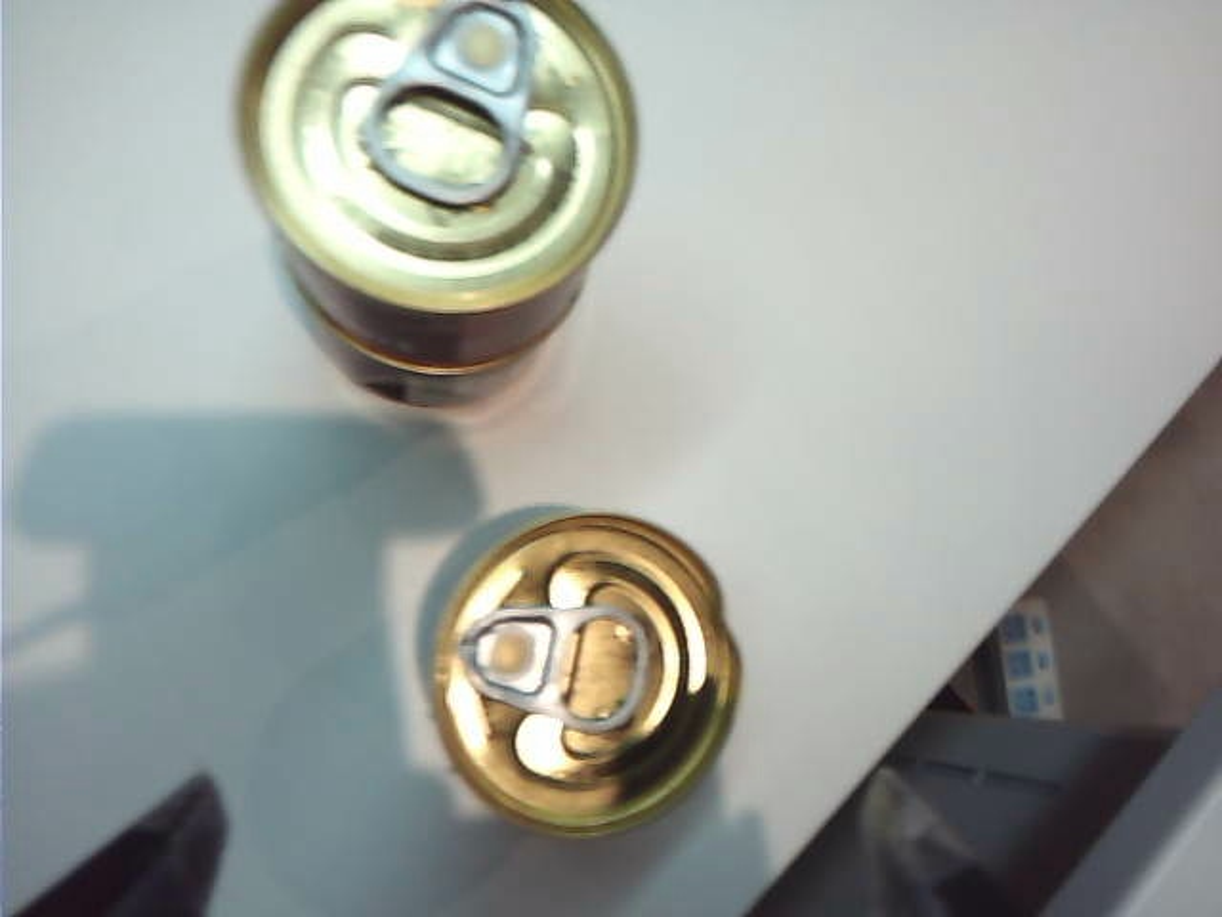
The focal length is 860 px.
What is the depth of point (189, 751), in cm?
16.4
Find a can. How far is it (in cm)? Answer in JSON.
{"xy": [440, 151], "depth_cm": 11.8}
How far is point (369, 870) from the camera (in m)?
0.17
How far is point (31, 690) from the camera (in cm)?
15.8
